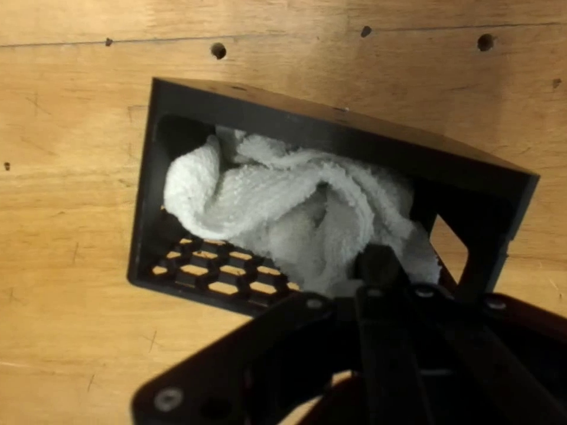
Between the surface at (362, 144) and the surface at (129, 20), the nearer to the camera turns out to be the surface at (362, 144).
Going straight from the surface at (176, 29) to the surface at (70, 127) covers 9.8 centimetres.
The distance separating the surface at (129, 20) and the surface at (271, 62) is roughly 9.2 centimetres.
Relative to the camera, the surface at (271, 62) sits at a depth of 26.8 centimetres.
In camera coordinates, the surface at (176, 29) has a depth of 26.9 centimetres.
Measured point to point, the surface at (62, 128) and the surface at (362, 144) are 23.2 centimetres apart.
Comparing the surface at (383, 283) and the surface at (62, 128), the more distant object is the surface at (62, 128).
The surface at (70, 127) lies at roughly 29.4 centimetres from the camera.
